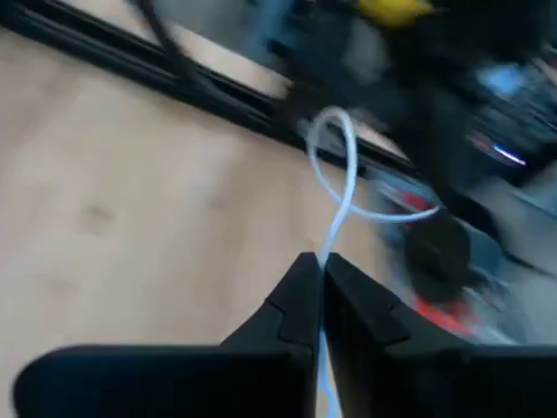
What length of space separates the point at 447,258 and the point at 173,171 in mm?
349

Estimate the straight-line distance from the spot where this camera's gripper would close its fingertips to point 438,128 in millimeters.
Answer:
151

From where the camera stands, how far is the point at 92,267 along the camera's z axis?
0.31 metres

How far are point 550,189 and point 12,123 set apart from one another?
12.582 ft

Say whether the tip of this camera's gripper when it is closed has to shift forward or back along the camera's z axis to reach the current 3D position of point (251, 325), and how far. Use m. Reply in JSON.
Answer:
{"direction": "back", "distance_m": 0.046}

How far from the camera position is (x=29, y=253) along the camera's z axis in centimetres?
29.7

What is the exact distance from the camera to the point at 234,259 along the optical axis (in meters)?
0.39

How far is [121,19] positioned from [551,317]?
2.72 m

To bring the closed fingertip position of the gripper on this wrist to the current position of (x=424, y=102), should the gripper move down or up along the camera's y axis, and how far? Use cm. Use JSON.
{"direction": "up", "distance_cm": 8.0}

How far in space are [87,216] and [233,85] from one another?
0.29 meters

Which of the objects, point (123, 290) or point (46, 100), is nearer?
point (123, 290)

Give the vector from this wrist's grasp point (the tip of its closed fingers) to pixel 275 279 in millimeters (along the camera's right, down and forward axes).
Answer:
(-15, 56, 286)

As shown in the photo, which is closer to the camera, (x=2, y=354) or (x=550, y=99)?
(x=2, y=354)

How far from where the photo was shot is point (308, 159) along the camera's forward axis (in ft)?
1.80

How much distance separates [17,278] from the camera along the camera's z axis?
28.3 centimetres

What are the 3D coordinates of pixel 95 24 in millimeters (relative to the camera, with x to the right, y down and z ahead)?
(-233, -235, 473)

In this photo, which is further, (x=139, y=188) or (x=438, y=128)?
(x=139, y=188)

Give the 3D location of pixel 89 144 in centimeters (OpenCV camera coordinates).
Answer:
(-19.5, -6.7, 38.5)

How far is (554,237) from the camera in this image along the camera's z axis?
2949 mm

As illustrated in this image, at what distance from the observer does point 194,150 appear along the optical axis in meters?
0.45

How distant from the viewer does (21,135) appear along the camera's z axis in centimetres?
35.4

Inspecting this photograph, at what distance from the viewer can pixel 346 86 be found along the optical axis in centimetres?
17.8

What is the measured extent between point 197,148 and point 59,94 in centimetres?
15.7

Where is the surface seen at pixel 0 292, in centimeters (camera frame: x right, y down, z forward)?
(-20.3, 6.1, 27.2)

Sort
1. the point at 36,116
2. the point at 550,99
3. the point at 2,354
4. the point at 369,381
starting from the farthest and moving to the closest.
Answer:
the point at 550,99
the point at 36,116
the point at 2,354
the point at 369,381

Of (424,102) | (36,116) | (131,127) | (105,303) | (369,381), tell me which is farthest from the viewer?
(131,127)

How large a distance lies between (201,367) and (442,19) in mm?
221
